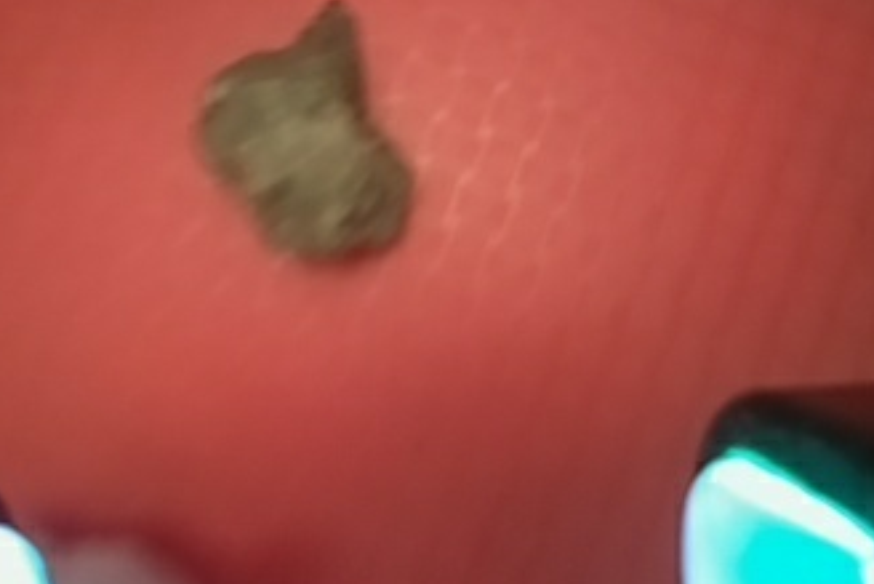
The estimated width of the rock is 2.5 cm.
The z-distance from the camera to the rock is 12.7 cm.
